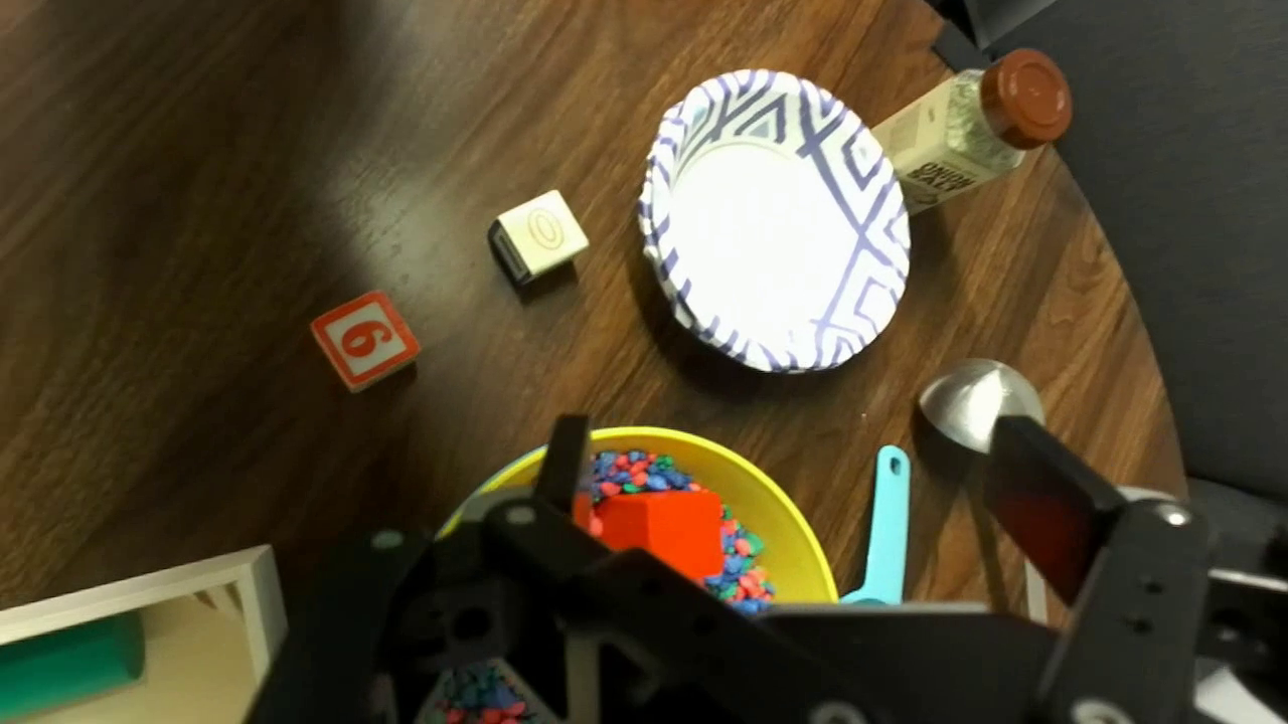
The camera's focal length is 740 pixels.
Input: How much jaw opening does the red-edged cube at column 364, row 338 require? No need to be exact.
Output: 3 cm
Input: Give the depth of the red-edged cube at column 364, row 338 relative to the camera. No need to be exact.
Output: 29 cm
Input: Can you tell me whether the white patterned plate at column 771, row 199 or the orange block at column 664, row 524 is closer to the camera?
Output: the orange block
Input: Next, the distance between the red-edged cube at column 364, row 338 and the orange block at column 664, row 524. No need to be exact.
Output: 14 cm
